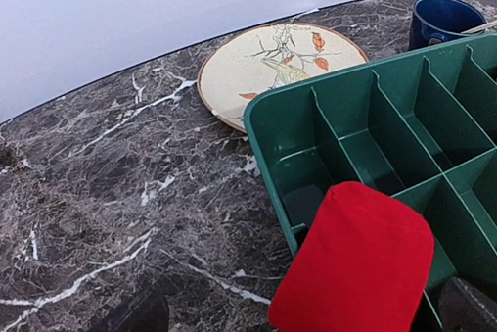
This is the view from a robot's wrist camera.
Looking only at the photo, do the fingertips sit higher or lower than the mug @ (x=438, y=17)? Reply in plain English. The fingertips are lower in the photo.
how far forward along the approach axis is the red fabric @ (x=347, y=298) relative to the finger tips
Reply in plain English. Along where the gripper points, the separation between its tips and the red fabric @ (x=347, y=298) is 5.2 cm.
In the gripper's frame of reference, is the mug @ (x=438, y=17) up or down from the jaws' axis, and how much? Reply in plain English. In the gripper's frame, the vertical correction needed to align with the mug @ (x=438, y=17) is 5.8 cm up.
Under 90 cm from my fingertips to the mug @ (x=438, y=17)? Yep
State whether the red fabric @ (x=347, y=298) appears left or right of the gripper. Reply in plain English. Relative to the gripper, the red fabric @ (x=347, y=298) is on the right.
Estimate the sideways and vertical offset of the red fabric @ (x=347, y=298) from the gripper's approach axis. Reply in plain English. Aligning the claw with the red fabric @ (x=347, y=298) in the end effector's frame takes 2.5 cm right and 6.7 cm down.
